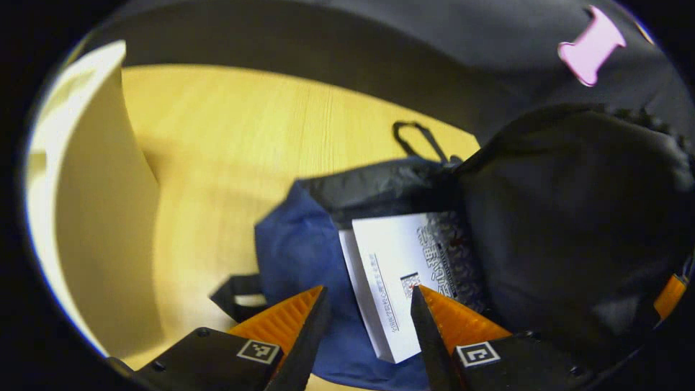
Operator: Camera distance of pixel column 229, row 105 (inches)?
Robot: Approximately 11.7 in.
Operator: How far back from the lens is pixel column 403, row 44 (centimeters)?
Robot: About 29.6 cm from the camera.
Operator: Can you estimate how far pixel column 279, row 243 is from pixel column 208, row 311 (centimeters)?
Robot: 11.3 cm or so.
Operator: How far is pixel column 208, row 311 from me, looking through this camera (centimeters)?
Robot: Approximately 16.3 cm.
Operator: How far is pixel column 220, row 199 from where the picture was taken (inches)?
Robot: Pixel column 220, row 199 sits about 9.1 in away.
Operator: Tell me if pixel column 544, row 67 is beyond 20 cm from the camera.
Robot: yes
